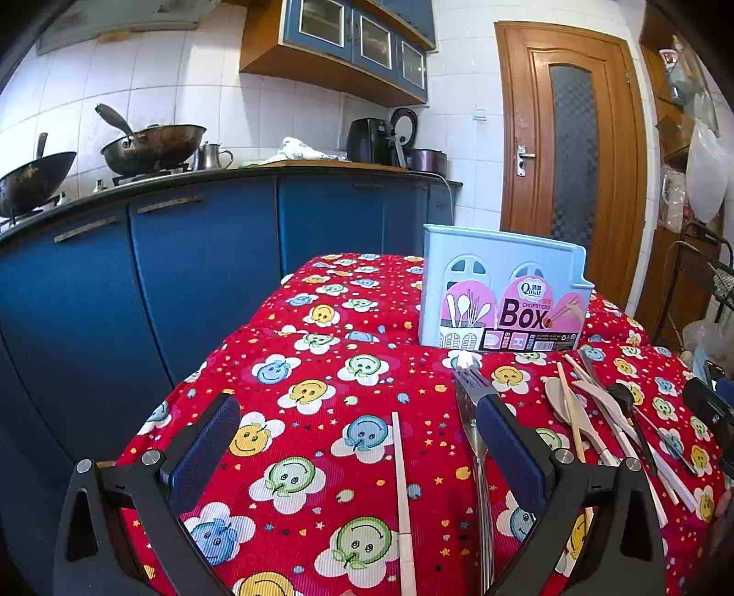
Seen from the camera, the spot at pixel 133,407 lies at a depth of 486 millimetres.
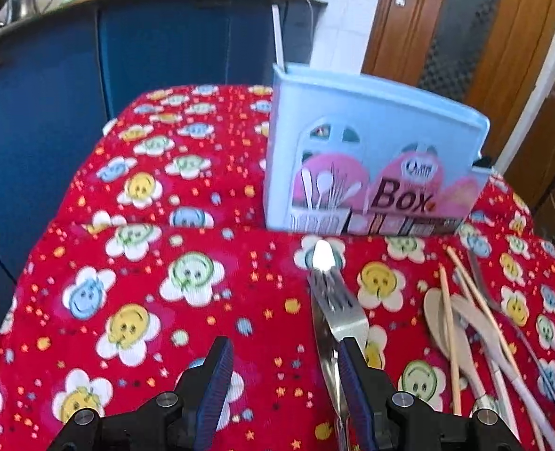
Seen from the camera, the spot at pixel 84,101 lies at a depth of 480 millimetres.
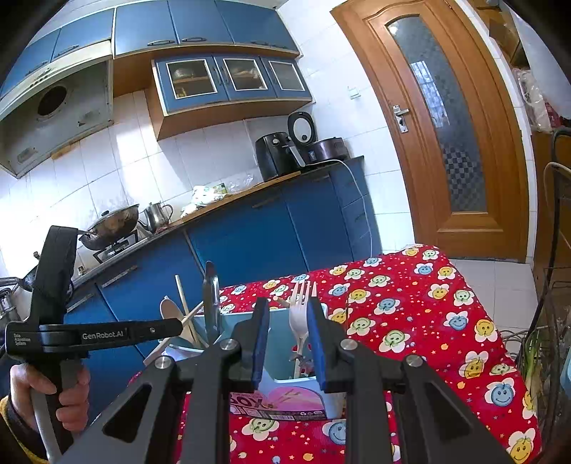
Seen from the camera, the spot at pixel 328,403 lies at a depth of 163 millimetres.
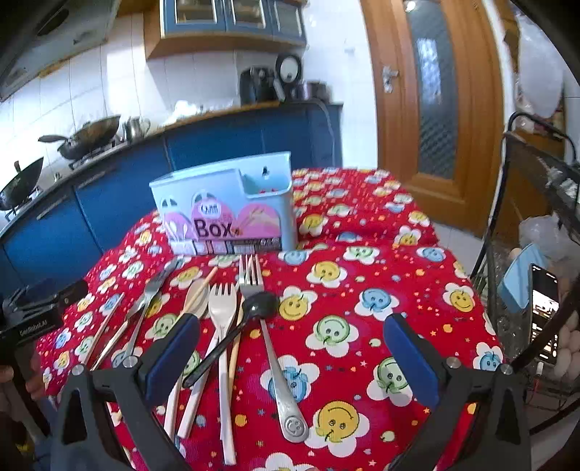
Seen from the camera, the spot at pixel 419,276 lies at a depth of 199 millimetres.
